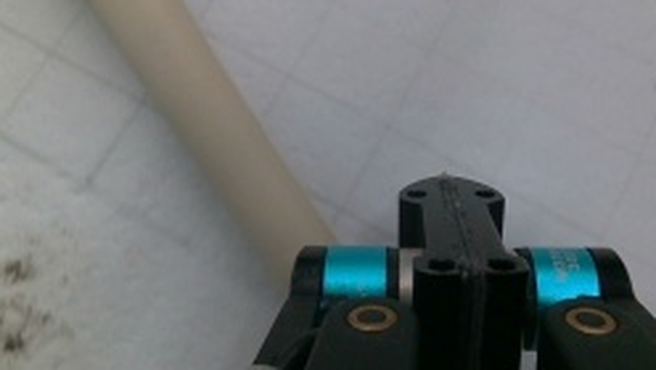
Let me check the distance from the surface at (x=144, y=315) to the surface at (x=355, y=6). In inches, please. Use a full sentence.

A straight line from the surface at (x=144, y=315) to the surface at (x=355, y=6) would be 3.0 in long.

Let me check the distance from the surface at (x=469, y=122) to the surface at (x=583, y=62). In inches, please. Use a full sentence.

A straight line from the surface at (x=469, y=122) to the surface at (x=583, y=62) would be 1.1 in long.

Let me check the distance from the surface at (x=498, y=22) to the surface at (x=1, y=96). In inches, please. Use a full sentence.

A straight line from the surface at (x=498, y=22) to the surface at (x=1, y=96) would be 4.2 in long.

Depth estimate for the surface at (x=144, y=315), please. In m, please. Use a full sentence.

From where the picture was taken, the surface at (x=144, y=315) is about 0.113 m away.

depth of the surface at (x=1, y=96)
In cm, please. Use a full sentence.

The surface at (x=1, y=96) has a depth from the camera of 12.8 cm.

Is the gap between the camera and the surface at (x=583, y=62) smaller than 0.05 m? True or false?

False

